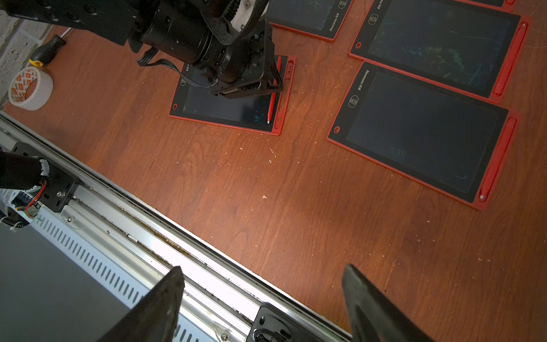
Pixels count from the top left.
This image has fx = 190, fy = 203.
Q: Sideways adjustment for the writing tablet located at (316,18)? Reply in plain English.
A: 0.085 meters right to line up with the writing tablet located at (316,18).
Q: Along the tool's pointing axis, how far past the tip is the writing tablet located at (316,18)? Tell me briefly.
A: Something like 0.357 meters.
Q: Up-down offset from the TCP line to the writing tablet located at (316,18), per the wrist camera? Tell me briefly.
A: 0.160 meters up in the wrist view.
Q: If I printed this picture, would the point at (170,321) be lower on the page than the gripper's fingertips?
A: Yes.
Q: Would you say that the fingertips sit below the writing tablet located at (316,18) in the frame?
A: Yes.
